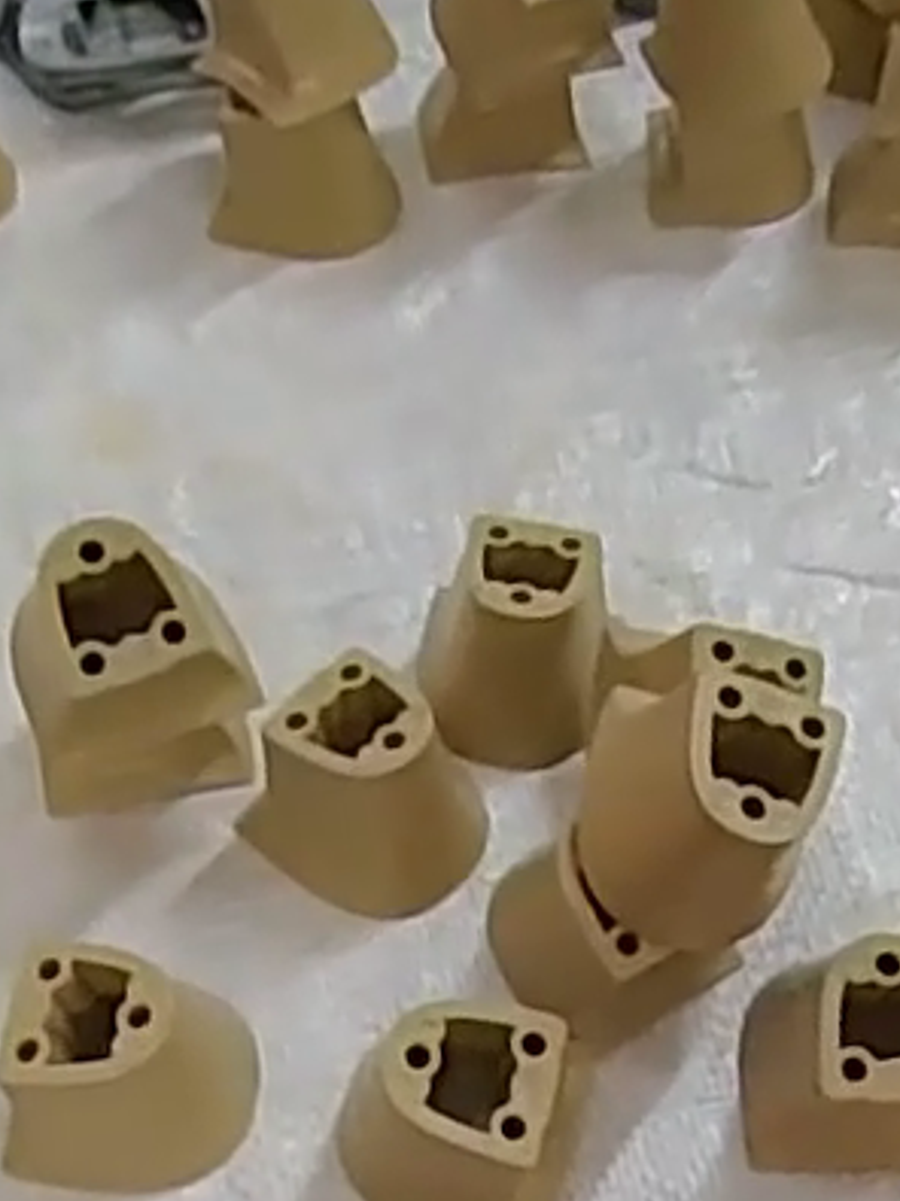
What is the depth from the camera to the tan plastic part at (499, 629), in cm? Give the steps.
Edges: (513, 517), (514, 771)
Physical size parallel to the image plane: about 5.5 cm
Apparent size = sqrt((514 - 513)^2 + (771 - 517)^2) = 254 px
Focal length: about 1740 px
Depth = focal length * physical size / apparent size = 1740 * 5.5 / 254 = 37.7 cm
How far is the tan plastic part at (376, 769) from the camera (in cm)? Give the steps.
Edges: (273, 708), (456, 890)
Physical size parallel to the image plane: about 5.3 cm
Apparent size = sqrt((456 - 273)^2 + (890 - 708)^2) = 258 px
Depth = focal length * physical size / apparent size = 1740 * 5.3 / 258 = 35.7 cm
